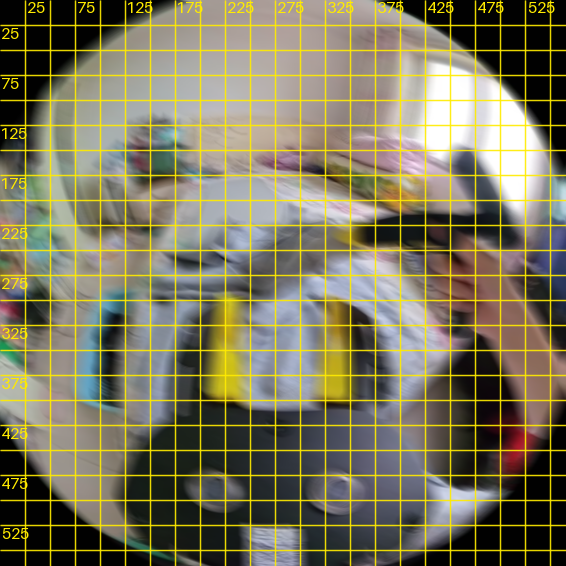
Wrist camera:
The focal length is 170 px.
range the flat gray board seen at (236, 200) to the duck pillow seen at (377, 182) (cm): 102
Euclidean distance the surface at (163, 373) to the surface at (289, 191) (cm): 115
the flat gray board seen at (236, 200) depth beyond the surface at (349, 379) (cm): 76
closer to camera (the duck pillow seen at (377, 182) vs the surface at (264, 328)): surface at (264, 328)
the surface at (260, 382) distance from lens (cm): 24
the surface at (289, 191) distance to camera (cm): 105
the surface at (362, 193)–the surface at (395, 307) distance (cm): 122
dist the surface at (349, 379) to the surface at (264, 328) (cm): 24
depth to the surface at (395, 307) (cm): 40
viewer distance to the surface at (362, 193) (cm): 123
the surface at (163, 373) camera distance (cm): 23
